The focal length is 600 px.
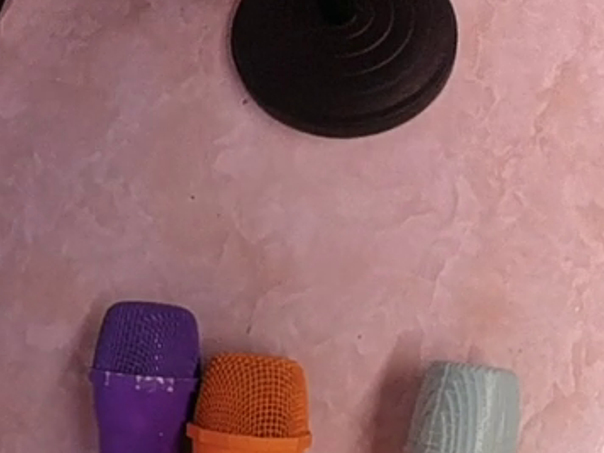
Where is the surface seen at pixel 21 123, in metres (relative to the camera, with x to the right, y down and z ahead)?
(-0.157, -0.062, 0.313)

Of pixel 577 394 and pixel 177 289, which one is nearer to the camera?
pixel 577 394

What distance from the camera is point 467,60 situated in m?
0.287

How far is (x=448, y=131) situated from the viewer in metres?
0.278

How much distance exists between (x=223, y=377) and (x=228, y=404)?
0.037ft

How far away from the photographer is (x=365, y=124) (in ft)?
0.900

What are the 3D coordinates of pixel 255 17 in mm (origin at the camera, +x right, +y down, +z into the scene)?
(-22, -107, 295)

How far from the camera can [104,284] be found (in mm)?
280

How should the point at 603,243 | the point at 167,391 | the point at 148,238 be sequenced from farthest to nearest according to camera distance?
1. the point at 148,238
2. the point at 603,243
3. the point at 167,391

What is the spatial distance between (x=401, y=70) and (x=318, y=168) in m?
0.061

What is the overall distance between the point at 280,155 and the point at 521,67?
5.10 inches

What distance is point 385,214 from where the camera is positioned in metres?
0.271

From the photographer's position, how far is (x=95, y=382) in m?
0.222

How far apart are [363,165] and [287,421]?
0.124 m

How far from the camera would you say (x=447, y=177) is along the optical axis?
0.272 metres

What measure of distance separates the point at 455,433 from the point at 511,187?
0.119 m

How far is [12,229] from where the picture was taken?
0.295 metres

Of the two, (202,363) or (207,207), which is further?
(207,207)

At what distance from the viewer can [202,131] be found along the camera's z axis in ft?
0.966

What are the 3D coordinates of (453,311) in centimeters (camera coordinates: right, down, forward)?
(6.7, 3.6, 25.6)

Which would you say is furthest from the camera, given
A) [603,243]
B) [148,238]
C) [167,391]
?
[148,238]

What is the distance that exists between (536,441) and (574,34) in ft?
0.663

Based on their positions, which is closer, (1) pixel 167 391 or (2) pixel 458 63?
(1) pixel 167 391
